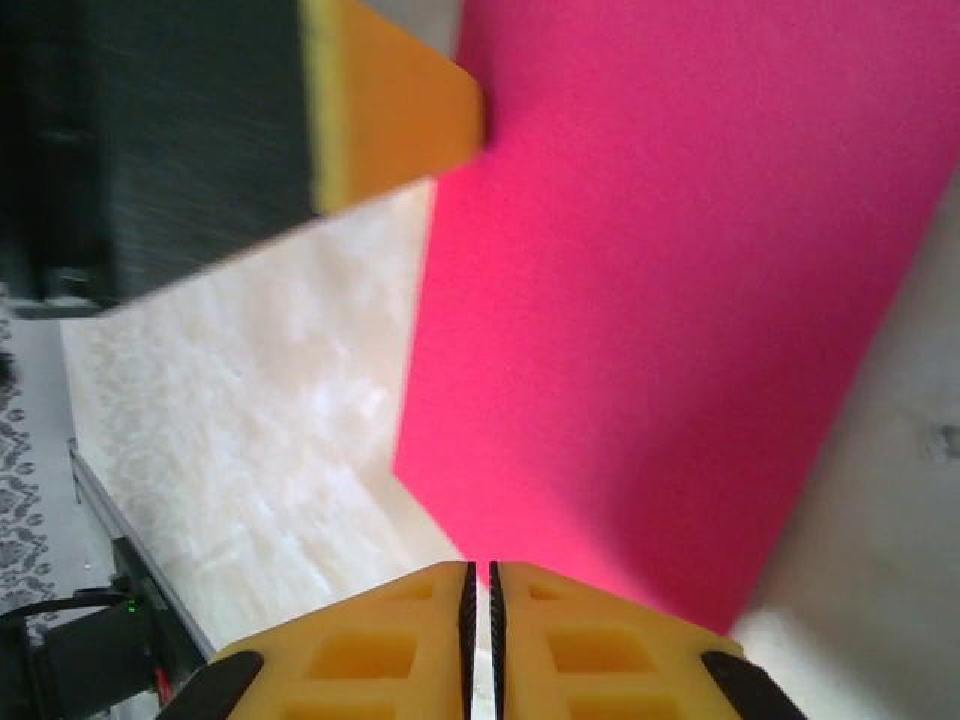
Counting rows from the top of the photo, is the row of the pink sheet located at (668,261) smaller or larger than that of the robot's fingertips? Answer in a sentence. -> The row number is smaller for the pink sheet located at (668,261).
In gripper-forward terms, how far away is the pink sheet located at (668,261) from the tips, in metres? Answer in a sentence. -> The fingertips would come level with the pink sheet located at (668,261) after a forward move of 0.024 metres.
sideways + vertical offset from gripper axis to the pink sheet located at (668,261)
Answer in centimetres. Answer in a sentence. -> The in-plane displacement from the gripper axis to the pink sheet located at (668,261) amounts to 3.0 centimetres to the right and 4.6 centimetres up.
